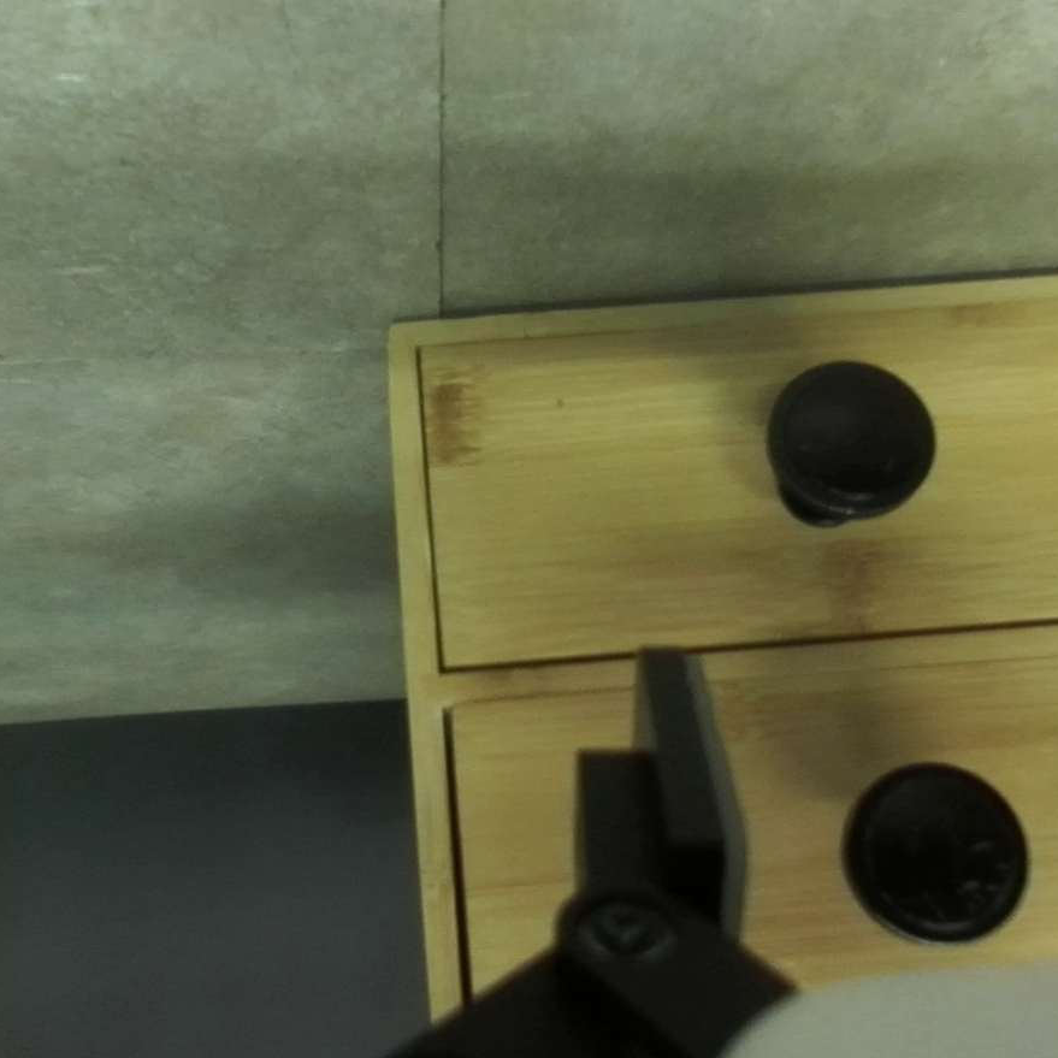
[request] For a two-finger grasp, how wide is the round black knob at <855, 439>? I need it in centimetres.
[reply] 3.1
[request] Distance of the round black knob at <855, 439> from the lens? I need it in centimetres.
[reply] 23.3
